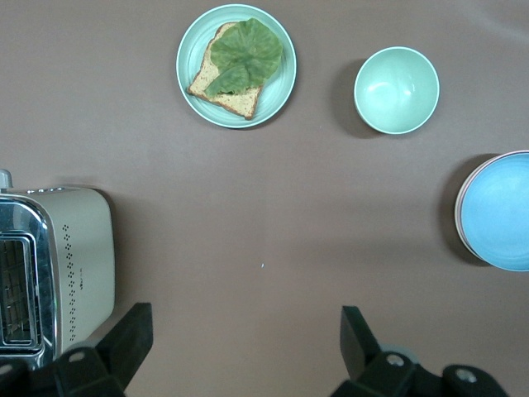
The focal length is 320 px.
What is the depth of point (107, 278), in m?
0.544
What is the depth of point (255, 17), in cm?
53.4
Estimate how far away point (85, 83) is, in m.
0.553
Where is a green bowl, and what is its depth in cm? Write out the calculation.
Position in the image: (397, 82)
Endpoints: (396, 46), (396, 133)
Size in the image = 133 - 46 = 87 px
Real size ≈ 13.4 cm
Distance = focal length × real size / size in the image = 320 × 13.4 / 87 = 49.3 cm
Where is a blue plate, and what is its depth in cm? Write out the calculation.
Position in the image: (493, 200)
Endpoints: (492, 160), (492, 264)
Size in the image = 264 - 160 = 104 px
Real size ≈ 17.6 cm
Distance = focal length × real size / size in the image = 320 × 17.6 / 104 = 54.2 cm
